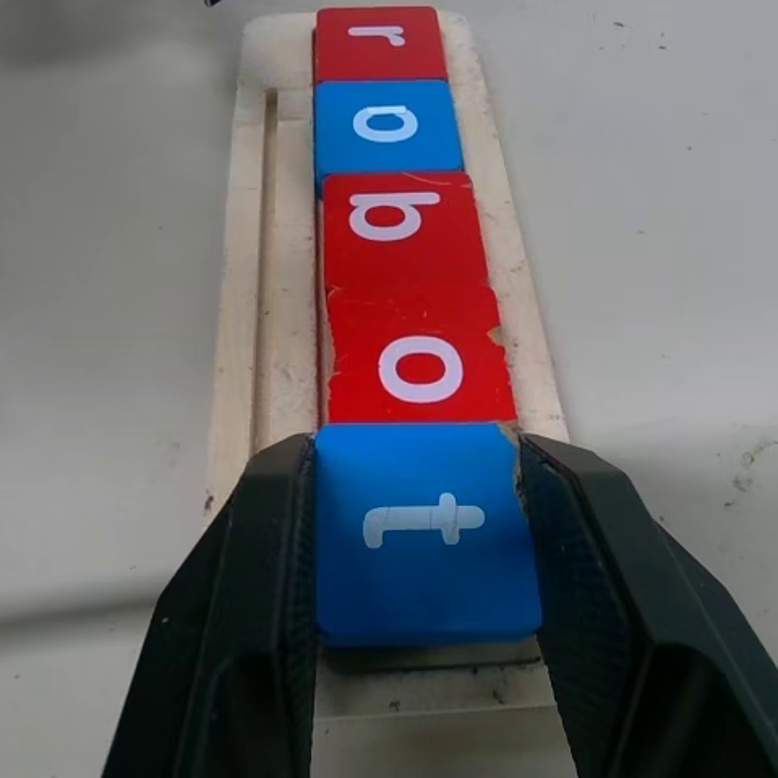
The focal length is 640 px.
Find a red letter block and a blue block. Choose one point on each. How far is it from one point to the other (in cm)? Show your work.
Red letter block: pixel (365, 44), depth ≈ 15.3 cm
Blue block: pixel (412, 576), depth ≈ 8.3 cm
Gap across the image ≈ 10.7 cm
Depth gap = 15.3 − 8.3 = 7.0 cm
Total distance = √(gap across the image² + depth gap²) = √(10.7² + 7.0²) = 12.8 cm
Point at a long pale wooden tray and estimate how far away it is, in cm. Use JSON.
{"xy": [263, 401], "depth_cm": 11.5}
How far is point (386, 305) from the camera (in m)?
0.109
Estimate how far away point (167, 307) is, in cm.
12.6
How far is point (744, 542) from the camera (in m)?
0.102
